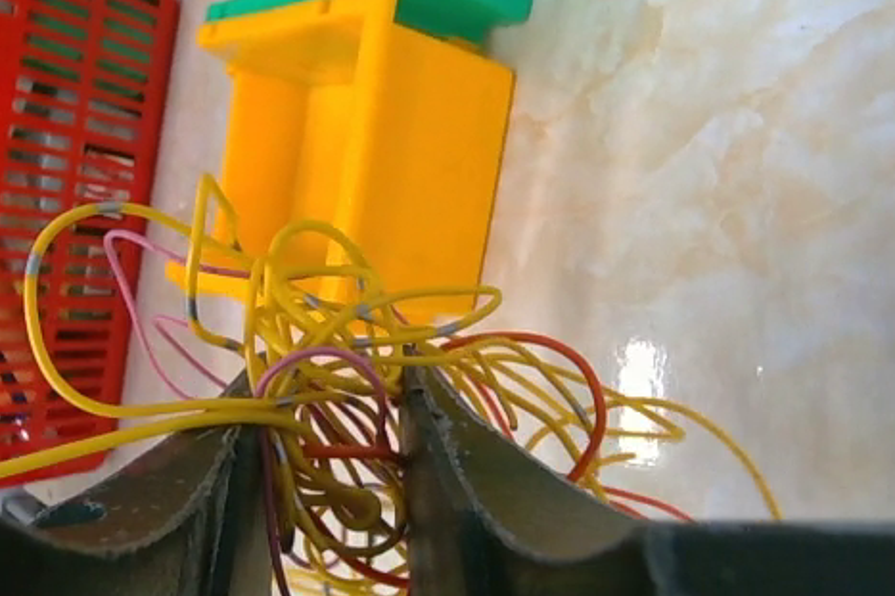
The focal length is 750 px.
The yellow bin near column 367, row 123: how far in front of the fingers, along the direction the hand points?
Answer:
~0.117 m
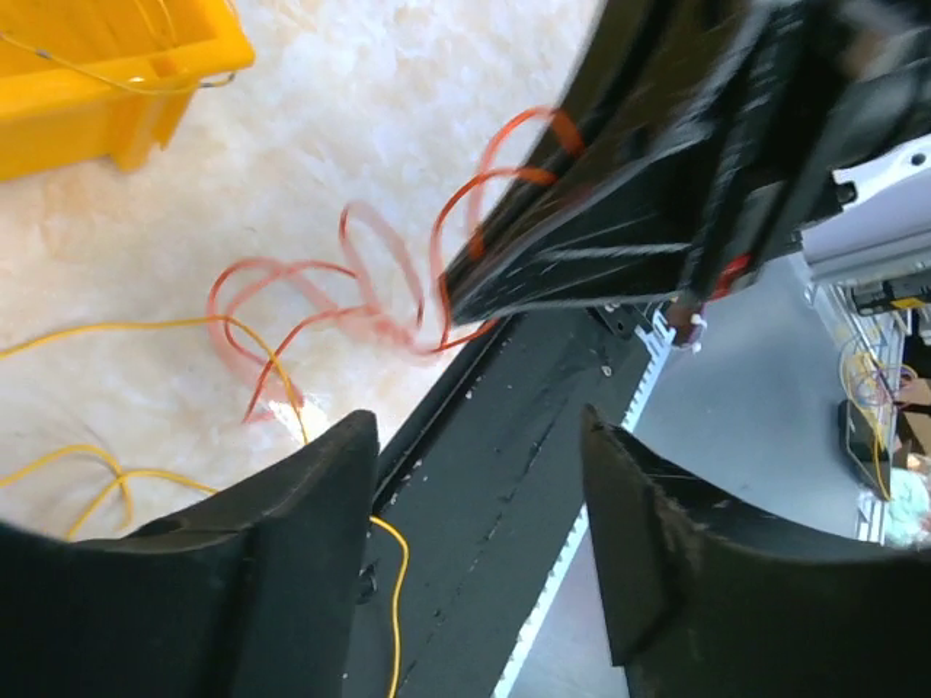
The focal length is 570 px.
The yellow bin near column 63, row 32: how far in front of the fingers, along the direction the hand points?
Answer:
~0.168 m
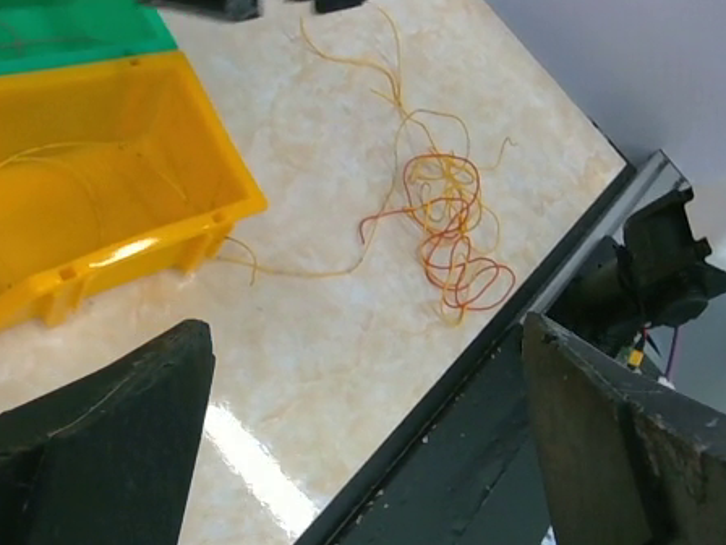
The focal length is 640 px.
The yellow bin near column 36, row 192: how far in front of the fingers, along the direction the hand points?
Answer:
~0.201 m
